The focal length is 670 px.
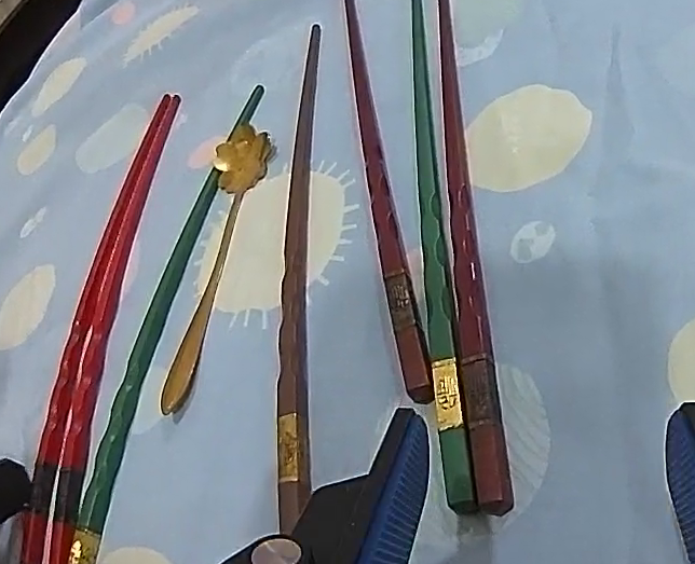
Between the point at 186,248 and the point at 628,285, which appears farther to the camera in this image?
the point at 186,248

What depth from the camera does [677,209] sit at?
0.540 ft

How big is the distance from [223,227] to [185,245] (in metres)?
0.017

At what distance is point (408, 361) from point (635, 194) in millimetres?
79

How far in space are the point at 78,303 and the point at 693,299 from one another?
0.784ft

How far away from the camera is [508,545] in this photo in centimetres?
14.1

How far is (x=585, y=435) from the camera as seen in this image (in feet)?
0.480

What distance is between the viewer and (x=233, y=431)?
0.196m

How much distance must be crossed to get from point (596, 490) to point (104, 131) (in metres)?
0.319

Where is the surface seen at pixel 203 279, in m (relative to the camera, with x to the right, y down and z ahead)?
(-0.054, -0.001, 0.243)

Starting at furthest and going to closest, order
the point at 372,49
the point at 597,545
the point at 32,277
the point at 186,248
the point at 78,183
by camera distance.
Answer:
the point at 78,183
the point at 32,277
the point at 372,49
the point at 186,248
the point at 597,545

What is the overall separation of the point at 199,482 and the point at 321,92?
0.539ft

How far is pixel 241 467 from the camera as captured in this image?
18.8cm

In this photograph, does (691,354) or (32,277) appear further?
(32,277)

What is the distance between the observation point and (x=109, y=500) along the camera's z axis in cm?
20.5

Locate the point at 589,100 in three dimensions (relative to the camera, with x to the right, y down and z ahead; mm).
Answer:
(78, -60, 204)

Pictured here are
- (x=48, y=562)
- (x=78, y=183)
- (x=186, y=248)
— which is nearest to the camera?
(x=48, y=562)

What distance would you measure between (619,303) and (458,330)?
43 millimetres

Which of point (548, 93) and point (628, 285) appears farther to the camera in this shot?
point (548, 93)

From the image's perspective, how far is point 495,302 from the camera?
0.178 meters

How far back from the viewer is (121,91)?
0.375m

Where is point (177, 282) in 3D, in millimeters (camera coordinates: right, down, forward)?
(-65, 0, 249)

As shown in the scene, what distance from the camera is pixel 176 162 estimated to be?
0.299 meters
